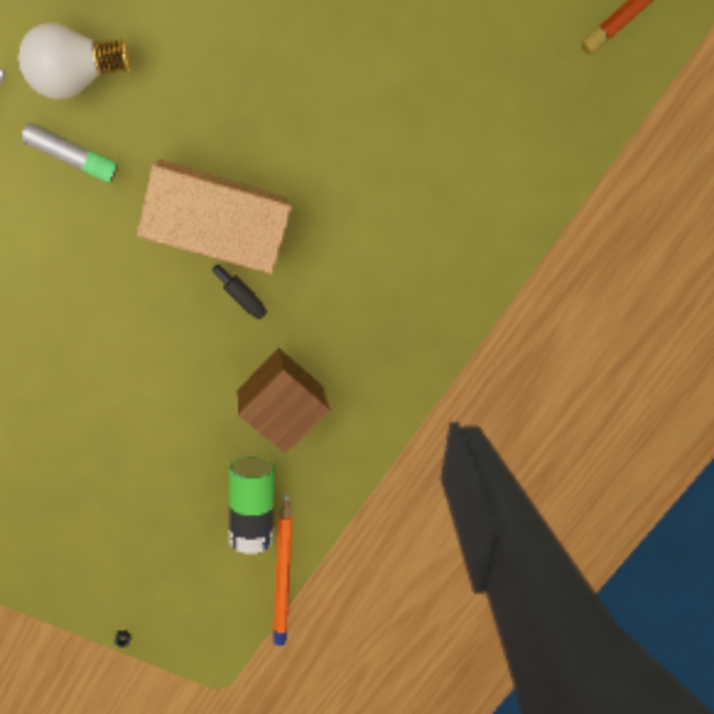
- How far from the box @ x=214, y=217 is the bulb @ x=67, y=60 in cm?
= 9.0
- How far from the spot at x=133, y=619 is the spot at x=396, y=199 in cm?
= 30.4
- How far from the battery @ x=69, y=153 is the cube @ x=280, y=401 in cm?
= 15.8
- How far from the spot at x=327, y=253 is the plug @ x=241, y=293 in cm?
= 5.0
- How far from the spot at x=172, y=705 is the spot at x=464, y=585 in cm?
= 21.5
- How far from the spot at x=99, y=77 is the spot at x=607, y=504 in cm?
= 38.2
